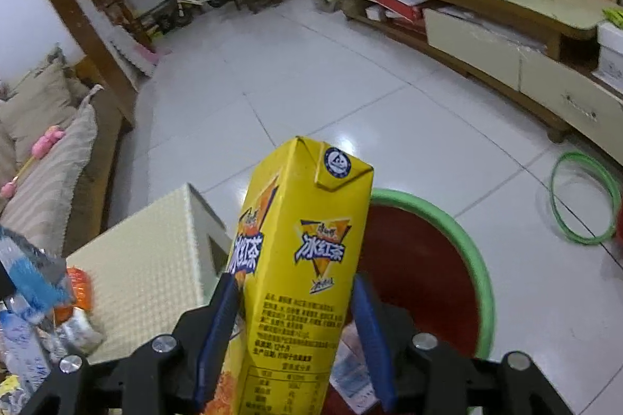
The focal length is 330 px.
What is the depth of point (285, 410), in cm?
10.1
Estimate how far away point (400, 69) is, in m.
1.27
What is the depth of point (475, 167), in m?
0.83
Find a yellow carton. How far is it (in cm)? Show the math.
Location: (303, 214)
Opposite edges: (242, 300), (344, 322)
Span in pixels = √((344 − 242)² + (322 − 300)²) = 104 px
Actual span ≈ 3.8 cm
Depth = focal length × actual span / span in pixels = 330 × 3.8 / 104 = 12.1 cm
